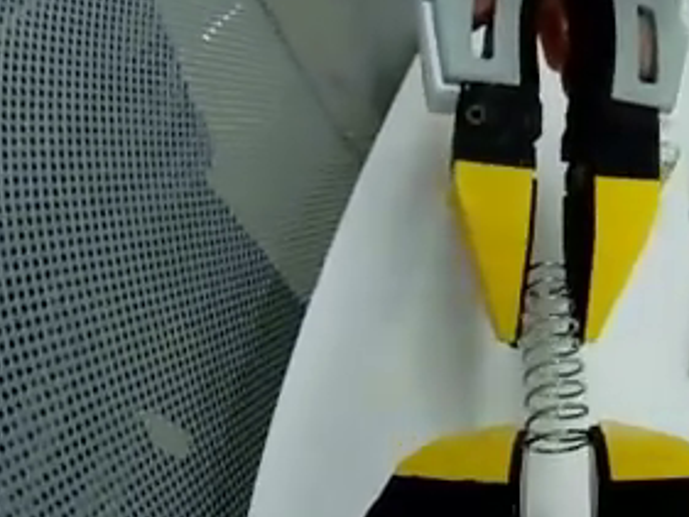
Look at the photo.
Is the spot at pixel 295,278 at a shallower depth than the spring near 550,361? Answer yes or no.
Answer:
no
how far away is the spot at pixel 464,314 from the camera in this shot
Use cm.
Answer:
The depth is 21.2 centimetres.
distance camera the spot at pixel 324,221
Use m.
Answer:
About 0.283 metres from the camera.
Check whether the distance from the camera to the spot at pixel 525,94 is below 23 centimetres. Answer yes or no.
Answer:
yes
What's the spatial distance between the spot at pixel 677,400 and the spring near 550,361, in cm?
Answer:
Close to 9.3 centimetres.
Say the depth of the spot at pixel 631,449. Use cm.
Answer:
Approximately 8.5 centimetres.
